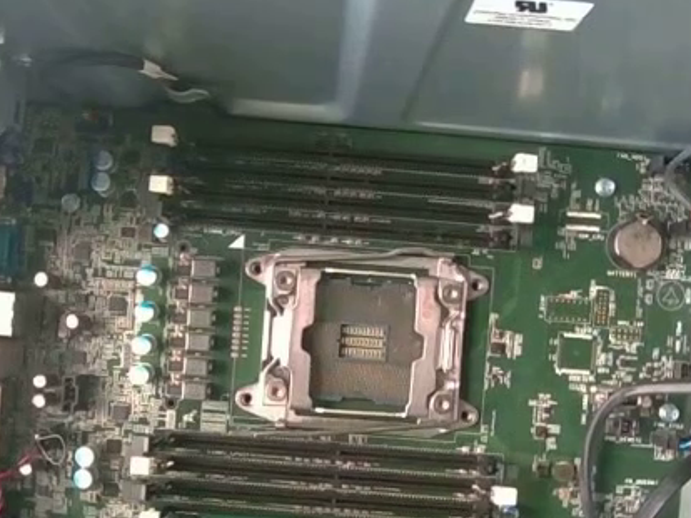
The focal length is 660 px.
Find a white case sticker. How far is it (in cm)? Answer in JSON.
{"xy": [491, 9], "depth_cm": 17.4}
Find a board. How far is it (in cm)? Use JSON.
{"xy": [569, 326], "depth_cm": 28.5}
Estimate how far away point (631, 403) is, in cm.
28.0
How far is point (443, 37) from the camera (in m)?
0.195
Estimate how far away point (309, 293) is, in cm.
27.8
